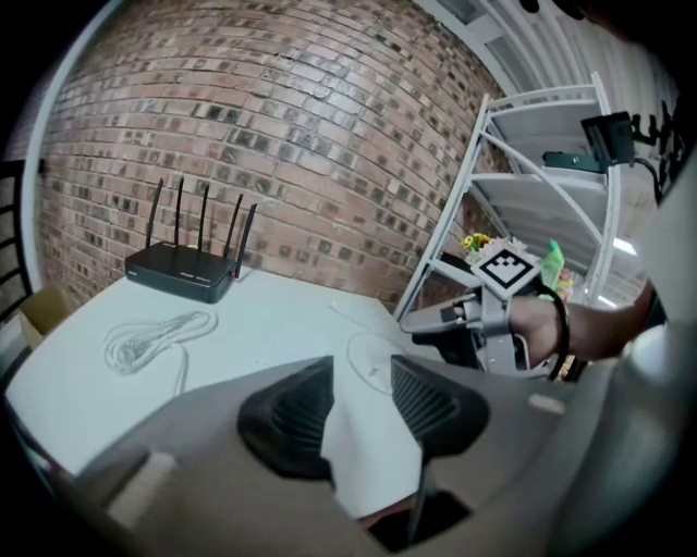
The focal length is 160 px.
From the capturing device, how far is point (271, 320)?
0.331m

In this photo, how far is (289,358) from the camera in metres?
0.262

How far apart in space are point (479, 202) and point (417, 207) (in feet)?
1.318

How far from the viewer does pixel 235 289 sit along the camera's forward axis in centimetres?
36.3

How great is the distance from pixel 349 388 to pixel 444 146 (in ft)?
2.929

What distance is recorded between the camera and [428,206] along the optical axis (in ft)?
2.038

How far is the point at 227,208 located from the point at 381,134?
0.565 metres

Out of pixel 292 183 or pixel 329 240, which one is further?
pixel 329 240

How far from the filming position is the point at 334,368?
28.4 cm

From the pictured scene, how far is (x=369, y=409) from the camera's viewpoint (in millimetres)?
223

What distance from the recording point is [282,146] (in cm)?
39.4

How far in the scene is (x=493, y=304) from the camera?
14.3 cm

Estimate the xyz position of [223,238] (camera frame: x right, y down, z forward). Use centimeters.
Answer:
(-41.4, -12.3, 44.1)

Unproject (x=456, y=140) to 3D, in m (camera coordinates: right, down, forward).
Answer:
(0.465, -0.612, 0.533)

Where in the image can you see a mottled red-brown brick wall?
(272,120)

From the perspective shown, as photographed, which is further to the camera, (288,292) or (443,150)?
(443,150)

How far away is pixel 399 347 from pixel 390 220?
1.467ft

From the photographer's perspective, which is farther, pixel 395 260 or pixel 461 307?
pixel 395 260
